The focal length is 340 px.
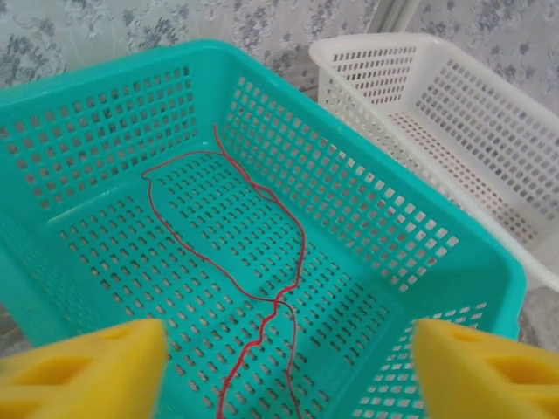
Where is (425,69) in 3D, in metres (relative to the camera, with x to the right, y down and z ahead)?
(0.212, -0.210, 0.508)

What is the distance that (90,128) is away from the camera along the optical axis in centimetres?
28.2

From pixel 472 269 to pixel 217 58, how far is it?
29.7 cm

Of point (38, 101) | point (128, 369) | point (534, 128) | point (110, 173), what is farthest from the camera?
point (534, 128)

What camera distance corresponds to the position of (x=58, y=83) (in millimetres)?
252

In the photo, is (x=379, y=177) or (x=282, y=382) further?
(x=379, y=177)

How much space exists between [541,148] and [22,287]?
536mm

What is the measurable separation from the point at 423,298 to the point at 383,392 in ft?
0.309

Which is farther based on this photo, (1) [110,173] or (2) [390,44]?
(2) [390,44]

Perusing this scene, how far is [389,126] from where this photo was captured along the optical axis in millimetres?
314

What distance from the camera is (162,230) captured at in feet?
1.026

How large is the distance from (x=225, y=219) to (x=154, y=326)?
0.252 m

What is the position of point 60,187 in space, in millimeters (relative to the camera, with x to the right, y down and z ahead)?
(-188, -19, 286)

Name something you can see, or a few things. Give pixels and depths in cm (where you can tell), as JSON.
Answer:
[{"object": "teal basket", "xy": [367, 209], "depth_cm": 31.0}, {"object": "thin red cable", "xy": [286, 209]}]

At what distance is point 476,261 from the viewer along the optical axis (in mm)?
265

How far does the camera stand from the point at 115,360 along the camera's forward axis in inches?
2.72

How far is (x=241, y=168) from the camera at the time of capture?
380 millimetres

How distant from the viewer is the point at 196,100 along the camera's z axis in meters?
0.353
